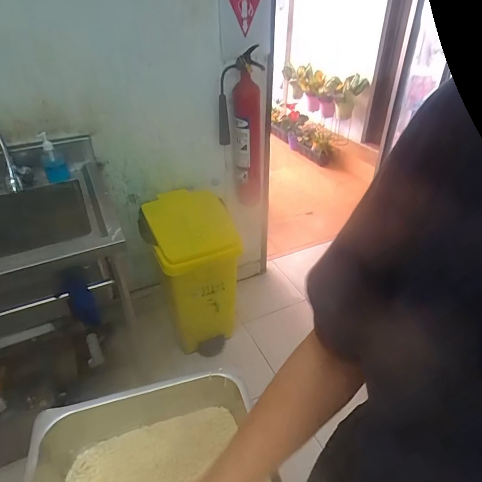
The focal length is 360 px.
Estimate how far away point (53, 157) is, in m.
1.262
